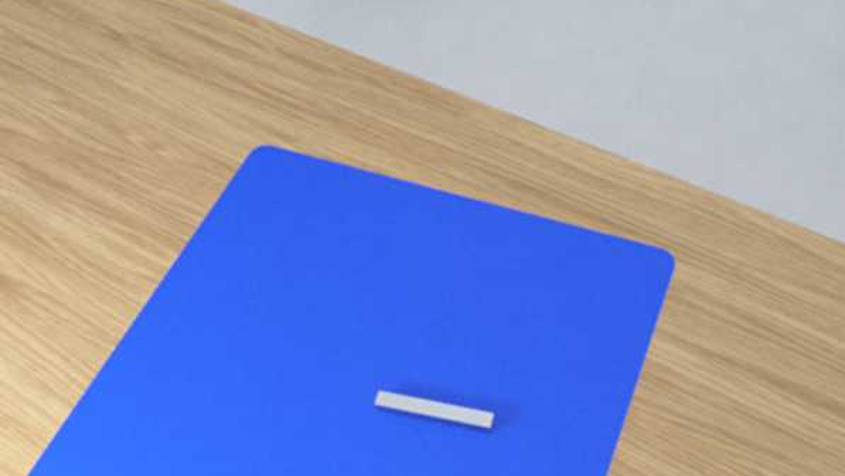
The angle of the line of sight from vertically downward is 38 degrees.
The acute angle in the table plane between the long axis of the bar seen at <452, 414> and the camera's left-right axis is 16 degrees.
